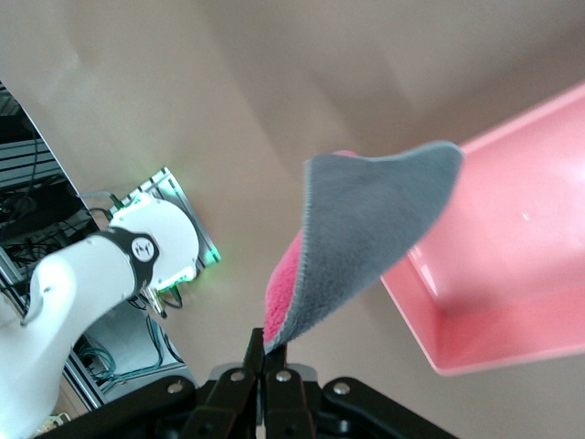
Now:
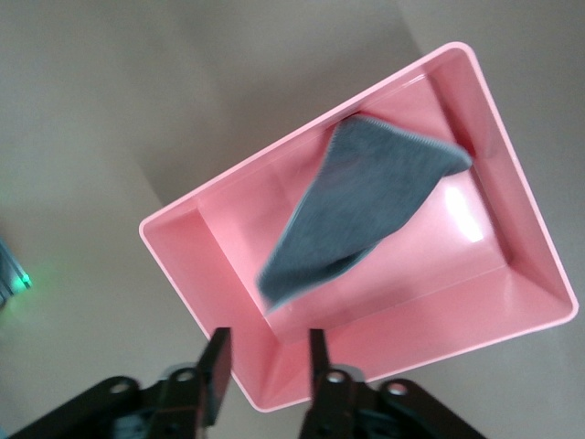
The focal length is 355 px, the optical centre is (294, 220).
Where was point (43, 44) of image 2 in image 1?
[244, 63]
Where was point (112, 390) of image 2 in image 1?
on the gripper
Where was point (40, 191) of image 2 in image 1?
[233, 183]
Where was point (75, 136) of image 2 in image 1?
[265, 136]
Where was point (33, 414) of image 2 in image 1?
[215, 362]
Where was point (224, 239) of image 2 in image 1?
hidden
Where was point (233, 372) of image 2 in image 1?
[416, 335]
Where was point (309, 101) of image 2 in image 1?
[489, 93]
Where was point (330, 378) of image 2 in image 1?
on the gripper
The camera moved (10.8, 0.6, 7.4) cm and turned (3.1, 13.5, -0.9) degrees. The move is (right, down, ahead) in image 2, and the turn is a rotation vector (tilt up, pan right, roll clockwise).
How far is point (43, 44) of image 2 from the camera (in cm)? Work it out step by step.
In image 1: (244, 63)
Lens distortion: small
Without the rotation = (244, 63) rotated by (-3.1, -13.5, 0.9) degrees = (159, 75)
Parallax in x = 159 - 43 = 116 px
Pixels from centre = 159 - 294 = -135 px
Depth = (focal length · move right - pixels from centre · move ahead) / parallax = (355 · 10.8 - (-135) · 7.4) / 116 = (3834 - (-999)) / 116 = 4833 / 116 = 41.7 cm
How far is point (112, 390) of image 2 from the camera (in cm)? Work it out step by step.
In image 1: it moves with the camera, so can't triangulate
Depth by eye ≈ 10.6 cm
